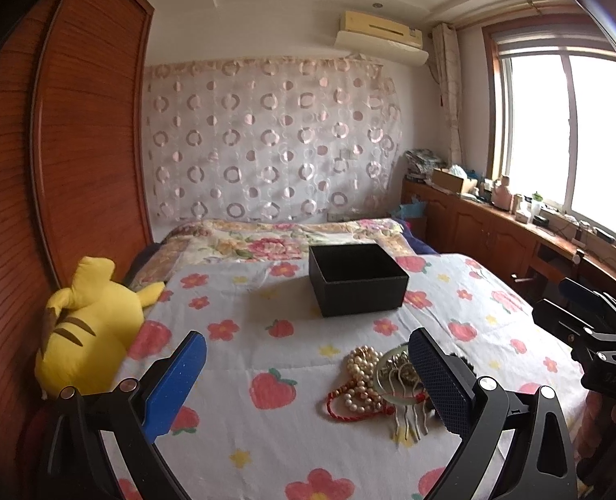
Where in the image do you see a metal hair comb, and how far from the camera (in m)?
[409, 422], 0.188 m

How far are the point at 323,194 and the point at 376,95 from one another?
1.081 metres

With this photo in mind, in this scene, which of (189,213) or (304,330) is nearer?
(304,330)

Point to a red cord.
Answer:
[340, 412]

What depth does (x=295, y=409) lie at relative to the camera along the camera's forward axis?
0.686 ft

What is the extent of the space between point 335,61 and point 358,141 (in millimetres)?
799

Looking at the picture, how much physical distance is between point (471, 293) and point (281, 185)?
6.342 feet

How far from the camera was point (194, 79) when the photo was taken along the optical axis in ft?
5.246

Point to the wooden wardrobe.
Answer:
[76,147]

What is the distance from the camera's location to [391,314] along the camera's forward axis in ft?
1.152

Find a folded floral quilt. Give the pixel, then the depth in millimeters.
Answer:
[275,237], 1375 millimeters

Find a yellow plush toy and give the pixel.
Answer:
(90, 326)

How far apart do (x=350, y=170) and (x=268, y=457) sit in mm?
2238

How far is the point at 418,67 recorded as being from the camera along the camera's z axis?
1.831 m

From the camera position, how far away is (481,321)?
321 millimetres

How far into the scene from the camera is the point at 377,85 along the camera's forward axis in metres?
1.871

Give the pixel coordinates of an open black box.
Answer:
(356, 278)

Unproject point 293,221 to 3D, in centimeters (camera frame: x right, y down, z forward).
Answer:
(-13.5, -26.4, 228.1)

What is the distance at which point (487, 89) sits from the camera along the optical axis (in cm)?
135.0

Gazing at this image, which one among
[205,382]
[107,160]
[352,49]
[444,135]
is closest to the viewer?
[205,382]

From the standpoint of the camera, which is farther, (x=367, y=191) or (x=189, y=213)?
(x=367, y=191)

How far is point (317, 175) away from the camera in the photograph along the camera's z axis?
7.060ft

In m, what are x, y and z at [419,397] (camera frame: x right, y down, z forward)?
(0.110, 0.143, 0.196)
